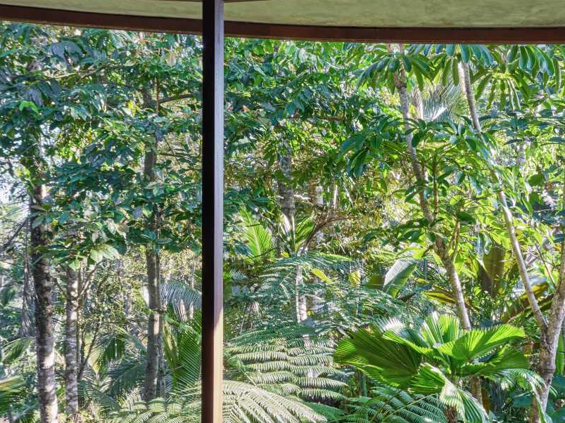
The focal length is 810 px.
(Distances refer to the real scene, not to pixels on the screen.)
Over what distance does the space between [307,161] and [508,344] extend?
2.53 metres

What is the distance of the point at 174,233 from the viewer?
19.2ft

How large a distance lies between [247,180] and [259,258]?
68 cm

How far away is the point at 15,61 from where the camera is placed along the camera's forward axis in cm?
595

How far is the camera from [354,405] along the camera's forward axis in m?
5.69

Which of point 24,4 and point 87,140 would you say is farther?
point 87,140

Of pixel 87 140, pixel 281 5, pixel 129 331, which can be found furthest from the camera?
pixel 129 331

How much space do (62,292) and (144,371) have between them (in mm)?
993

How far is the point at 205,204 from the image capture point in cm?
285

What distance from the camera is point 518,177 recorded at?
5318 mm

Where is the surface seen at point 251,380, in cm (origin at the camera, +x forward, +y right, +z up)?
(530, -19, -110)

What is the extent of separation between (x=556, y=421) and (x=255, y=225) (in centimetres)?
277

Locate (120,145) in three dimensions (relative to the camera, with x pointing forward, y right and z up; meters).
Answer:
(5.64, -1.07, 0.44)

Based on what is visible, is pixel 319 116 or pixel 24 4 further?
pixel 319 116

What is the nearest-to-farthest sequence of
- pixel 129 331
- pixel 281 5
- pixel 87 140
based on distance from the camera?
pixel 281 5 → pixel 87 140 → pixel 129 331

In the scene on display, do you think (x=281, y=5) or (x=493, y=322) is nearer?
(x=281, y=5)

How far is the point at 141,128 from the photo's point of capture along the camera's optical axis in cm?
570

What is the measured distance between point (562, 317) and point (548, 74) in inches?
66.4

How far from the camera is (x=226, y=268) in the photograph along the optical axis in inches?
246

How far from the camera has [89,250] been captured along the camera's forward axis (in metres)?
5.68

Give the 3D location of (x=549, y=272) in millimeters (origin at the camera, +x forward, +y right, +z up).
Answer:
(5970, 2037, -465)

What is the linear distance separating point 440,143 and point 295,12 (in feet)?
7.75

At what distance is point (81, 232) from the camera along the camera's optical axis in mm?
5898
